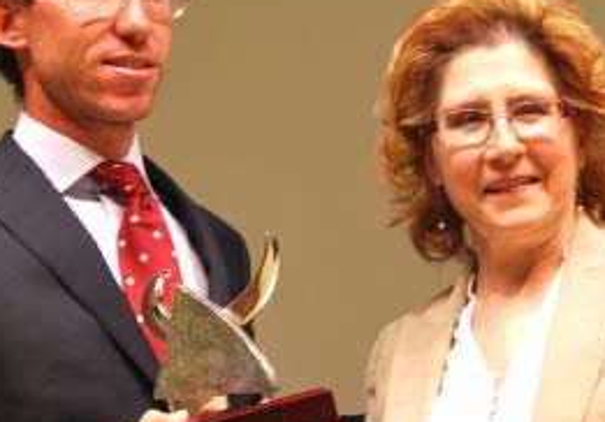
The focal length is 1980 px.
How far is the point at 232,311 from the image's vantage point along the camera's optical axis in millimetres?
2049

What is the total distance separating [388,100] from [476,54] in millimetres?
142

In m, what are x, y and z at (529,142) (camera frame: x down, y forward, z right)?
(-0.08, 2.30, 0.26)

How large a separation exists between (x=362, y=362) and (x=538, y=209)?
2.29m

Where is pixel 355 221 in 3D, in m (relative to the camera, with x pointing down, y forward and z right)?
(0.02, 4.60, 0.12)

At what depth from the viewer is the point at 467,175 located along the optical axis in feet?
7.63

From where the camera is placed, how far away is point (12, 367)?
2070 millimetres

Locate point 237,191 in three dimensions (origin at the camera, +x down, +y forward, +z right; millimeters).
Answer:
(-45, 4575, -150)

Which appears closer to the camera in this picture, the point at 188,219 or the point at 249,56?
the point at 188,219

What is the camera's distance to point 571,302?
88.5 inches

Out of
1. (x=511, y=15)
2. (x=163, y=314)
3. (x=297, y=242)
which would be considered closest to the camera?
(x=163, y=314)

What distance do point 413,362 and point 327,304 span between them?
2206mm

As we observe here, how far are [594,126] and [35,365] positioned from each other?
0.76 meters

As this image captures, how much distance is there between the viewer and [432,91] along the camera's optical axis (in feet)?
7.95

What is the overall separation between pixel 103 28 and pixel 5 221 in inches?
9.8

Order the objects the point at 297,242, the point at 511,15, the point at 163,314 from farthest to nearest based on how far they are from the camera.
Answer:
the point at 297,242, the point at 511,15, the point at 163,314

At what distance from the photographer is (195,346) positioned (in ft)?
6.51

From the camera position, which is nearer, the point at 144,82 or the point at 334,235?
the point at 144,82

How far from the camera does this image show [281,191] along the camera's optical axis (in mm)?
4586

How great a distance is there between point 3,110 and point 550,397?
264 cm

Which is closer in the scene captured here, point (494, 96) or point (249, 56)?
point (494, 96)

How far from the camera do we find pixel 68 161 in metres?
2.27

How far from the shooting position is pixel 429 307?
2457mm
